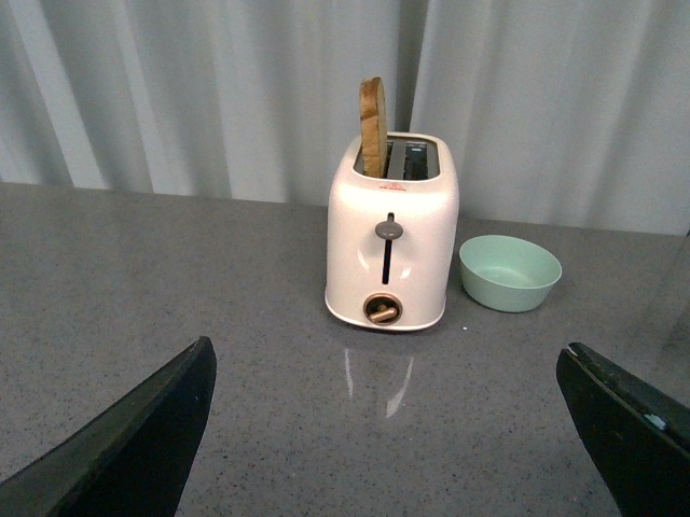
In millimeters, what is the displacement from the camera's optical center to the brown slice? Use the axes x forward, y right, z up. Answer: (412, 27, 156)
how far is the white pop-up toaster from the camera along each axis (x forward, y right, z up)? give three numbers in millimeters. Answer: (366, 40, 35)
